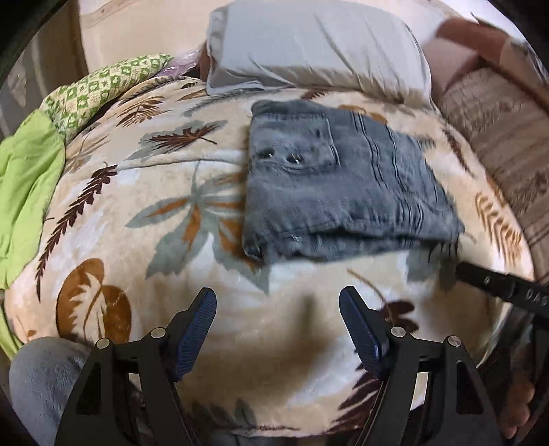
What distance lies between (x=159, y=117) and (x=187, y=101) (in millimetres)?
95

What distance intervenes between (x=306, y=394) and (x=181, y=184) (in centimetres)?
23.7

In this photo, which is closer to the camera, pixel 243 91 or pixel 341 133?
pixel 341 133

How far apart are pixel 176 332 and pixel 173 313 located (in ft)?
0.249

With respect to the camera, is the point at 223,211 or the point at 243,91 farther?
the point at 243,91

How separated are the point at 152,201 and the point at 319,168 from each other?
177 millimetres

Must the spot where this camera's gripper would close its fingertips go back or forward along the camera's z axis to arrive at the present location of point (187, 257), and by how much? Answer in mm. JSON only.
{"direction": "forward", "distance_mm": 37}

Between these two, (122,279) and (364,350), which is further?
(122,279)

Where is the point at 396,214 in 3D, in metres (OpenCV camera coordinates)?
(0.083, -0.013, 0.129)

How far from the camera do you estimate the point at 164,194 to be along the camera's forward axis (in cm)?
21.2

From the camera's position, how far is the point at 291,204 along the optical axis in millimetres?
130

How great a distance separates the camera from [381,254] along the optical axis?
17.4 cm

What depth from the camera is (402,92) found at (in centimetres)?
40.1

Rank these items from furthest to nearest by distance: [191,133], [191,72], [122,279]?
1. [191,72]
2. [191,133]
3. [122,279]

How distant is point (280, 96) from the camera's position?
0.402m

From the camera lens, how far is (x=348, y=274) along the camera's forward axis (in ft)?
0.538

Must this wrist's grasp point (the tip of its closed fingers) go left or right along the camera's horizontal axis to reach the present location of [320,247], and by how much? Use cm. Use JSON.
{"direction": "right", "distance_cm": 3.0}

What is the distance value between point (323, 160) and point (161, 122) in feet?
1.159

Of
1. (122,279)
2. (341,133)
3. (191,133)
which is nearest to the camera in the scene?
(122,279)

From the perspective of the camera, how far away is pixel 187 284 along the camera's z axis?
15.4cm

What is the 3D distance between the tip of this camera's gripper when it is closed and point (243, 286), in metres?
0.036

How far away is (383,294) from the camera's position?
154mm

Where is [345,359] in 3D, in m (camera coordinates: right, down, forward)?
(0.050, 0.091, 0.129)

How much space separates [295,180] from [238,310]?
0.102m

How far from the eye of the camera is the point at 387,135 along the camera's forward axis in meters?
0.213

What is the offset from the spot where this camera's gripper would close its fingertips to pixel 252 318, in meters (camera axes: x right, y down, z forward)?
(-0.017, 0.026, 0.013)

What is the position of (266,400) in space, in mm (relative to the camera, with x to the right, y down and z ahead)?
(-7, 117, 115)
